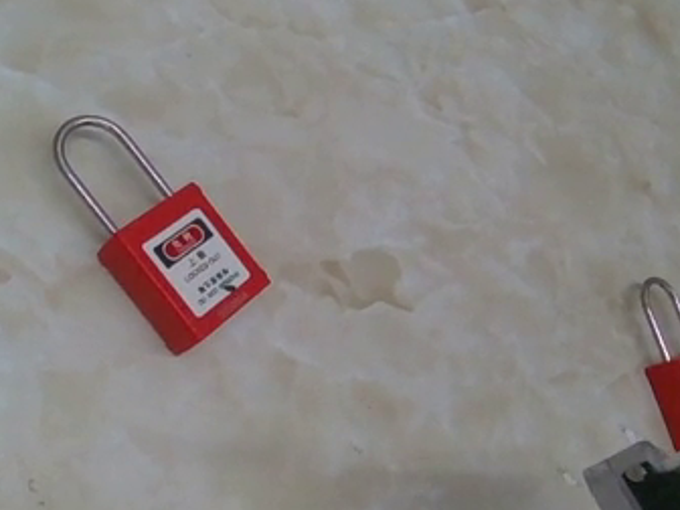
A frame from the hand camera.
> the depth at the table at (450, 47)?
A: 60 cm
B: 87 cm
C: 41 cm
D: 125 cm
C
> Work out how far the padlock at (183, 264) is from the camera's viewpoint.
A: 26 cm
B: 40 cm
A
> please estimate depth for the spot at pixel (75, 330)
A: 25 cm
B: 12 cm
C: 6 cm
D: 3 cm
A
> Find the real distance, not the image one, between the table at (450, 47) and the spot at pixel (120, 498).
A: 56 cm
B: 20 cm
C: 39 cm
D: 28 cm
D
